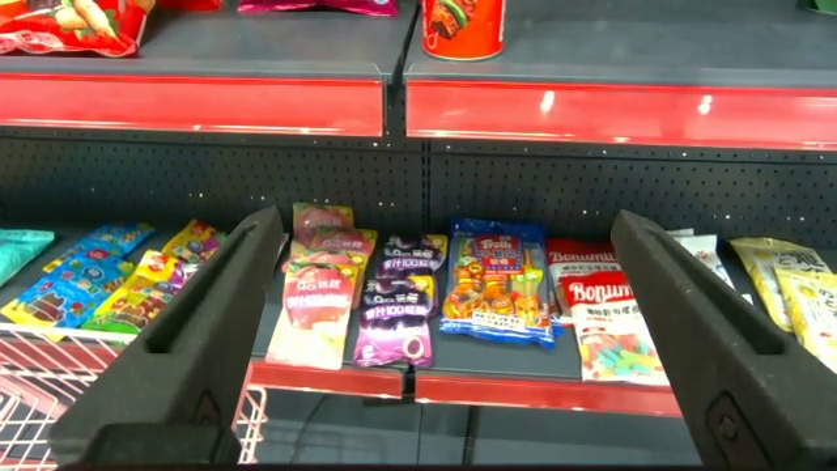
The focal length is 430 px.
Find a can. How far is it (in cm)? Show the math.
Position in the image: (463, 21)
Endpoints: (423, 30), (502, 30)
Size in the image = 502 − 423 = 79 px
Real size ≈ 6.2 cm
Depth = focal length × real size ÷ size in the image = 430 × 6.2 ÷ 79 = 33.7 cm
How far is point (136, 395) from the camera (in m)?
0.07
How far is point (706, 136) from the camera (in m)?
0.30
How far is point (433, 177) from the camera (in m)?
0.71
